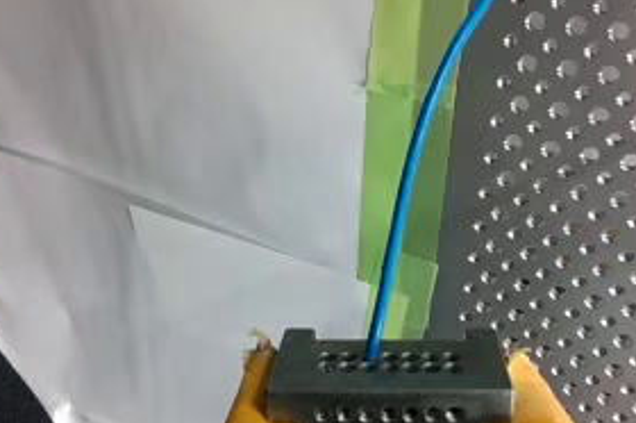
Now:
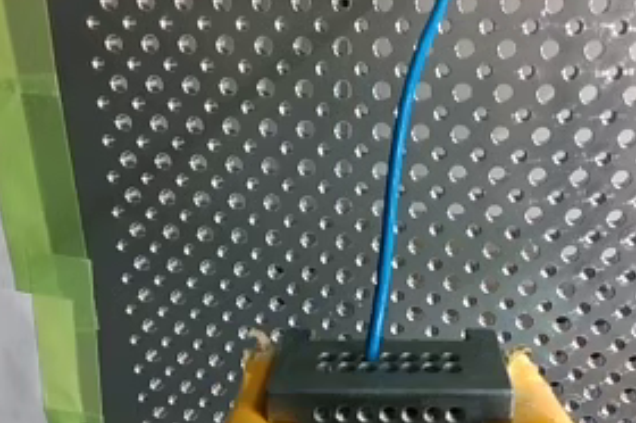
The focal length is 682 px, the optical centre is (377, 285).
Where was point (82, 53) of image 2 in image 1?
[490, 70]
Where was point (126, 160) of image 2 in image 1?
[503, 179]
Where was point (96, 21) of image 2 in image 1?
[514, 40]
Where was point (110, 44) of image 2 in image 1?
[522, 64]
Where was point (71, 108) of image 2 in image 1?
[462, 123]
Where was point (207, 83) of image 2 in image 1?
[618, 117]
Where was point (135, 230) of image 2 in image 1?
[491, 246]
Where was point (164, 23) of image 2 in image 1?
[589, 51]
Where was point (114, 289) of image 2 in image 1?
[454, 296]
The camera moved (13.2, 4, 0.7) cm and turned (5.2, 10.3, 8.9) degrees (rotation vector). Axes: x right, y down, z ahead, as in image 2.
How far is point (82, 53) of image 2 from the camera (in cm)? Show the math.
Same point in image 1: (490, 70)
Lens distortion: small
With the camera's turn undone = (490, 70) rotated by (-5.2, -10.3, -8.9) degrees = (337, 133)
Shift in x = 337 - 82 = 255 px
Pixels from centre = 337 - 377 = -40 px
Depth = (focal length * move right - pixels from centre * move ahead) / shift = (682 * 13.2 - (-40) * 0.7) / 255 = (9002.4 - (-28)) / 255 = 9030.4 / 255 = 35.4 cm
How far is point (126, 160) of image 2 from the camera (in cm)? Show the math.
Same point in image 1: (503, 179)
Lens distortion: small
With the camera's turn undone = (503, 179) rotated by (-5.2, -10.3, -8.9) degrees = (366, 234)
Shift in x = 366 - 126 = 240 px
Pixels from centre = 366 - 377 = -11 px
Depth = (focal length * move right - pixels from centre * move ahead) / shift = (682 * 13.2 - (-11) * 0.7) / 240 = (9002.4 - (-7.7)) / 240 = 9010.1 / 240 = 37.5 cm
